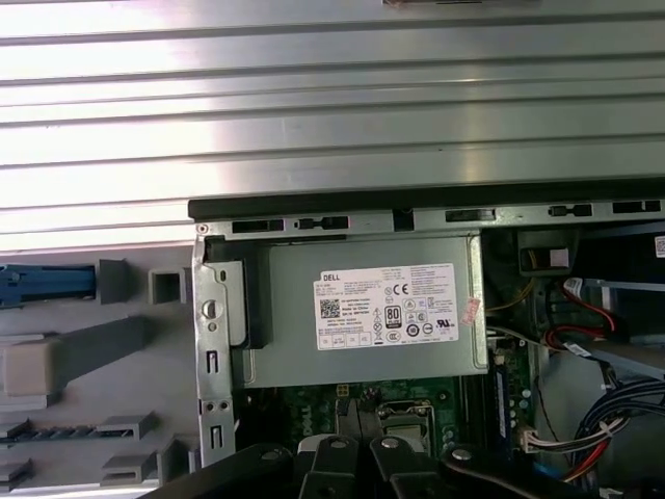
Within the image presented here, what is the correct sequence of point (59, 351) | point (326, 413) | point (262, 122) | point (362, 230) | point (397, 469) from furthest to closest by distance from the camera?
1. point (262, 122)
2. point (326, 413)
3. point (59, 351)
4. point (362, 230)
5. point (397, 469)

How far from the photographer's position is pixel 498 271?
0.375m

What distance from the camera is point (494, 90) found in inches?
15.28

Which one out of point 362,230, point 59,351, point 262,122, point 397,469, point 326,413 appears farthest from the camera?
point 262,122

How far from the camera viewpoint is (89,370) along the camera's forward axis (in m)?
0.279

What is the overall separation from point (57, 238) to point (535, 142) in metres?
0.456

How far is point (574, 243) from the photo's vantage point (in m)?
0.228

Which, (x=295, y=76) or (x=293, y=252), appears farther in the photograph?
(x=295, y=76)

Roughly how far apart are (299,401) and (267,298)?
0.174 metres

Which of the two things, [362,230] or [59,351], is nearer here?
[362,230]

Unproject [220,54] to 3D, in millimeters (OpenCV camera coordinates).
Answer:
(-105, -187, 383)

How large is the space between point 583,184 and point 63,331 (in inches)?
16.36

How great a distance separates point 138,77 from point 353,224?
0.295m

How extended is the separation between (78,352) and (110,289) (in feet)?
0.303

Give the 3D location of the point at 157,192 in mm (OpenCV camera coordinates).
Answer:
(-162, -57, 379)

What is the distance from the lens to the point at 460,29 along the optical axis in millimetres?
388

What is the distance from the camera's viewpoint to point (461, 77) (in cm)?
38.8

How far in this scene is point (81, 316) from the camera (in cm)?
36.5

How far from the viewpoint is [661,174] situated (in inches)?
15.22

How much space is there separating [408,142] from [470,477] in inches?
13.02

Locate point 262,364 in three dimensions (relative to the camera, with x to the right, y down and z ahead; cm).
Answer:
(-3.8, 5.9, 22.0)

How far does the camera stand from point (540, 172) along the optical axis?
15.21 inches

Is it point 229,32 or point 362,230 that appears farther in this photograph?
point 229,32
